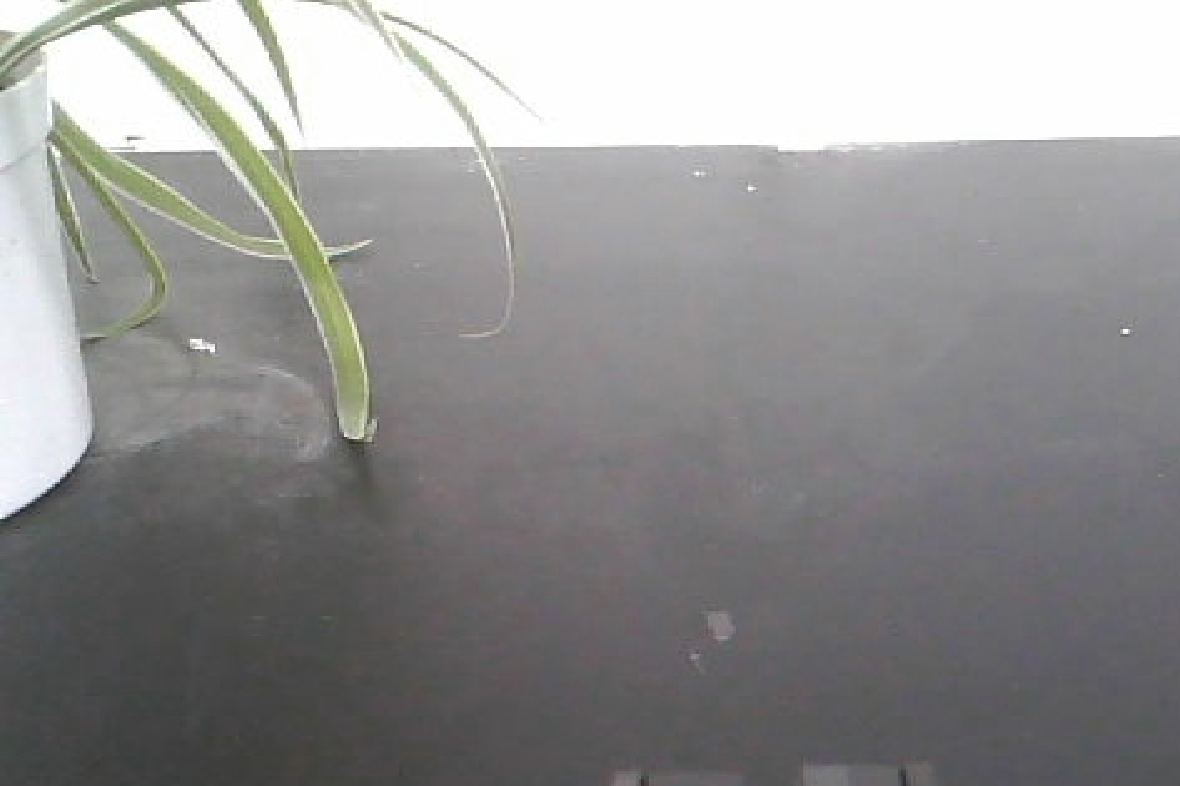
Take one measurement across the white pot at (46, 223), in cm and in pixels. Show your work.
True size ≈ 13.8 cm
Edge pixels: (46, 78), (46, 490)
Size in the image = 490 - 78 = 412 px
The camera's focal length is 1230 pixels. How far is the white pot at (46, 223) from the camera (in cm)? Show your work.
Distance = focal length × true size / size in the image = 1230 × 13.8 / 412 = 41.2 cm
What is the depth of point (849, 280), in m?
0.61
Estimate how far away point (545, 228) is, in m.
0.67
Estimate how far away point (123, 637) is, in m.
0.37
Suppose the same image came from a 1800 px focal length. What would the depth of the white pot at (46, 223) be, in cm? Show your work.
Distance = focal length × true size / size in the image = 1800 × 13.8 / 412 = 60.3 cm
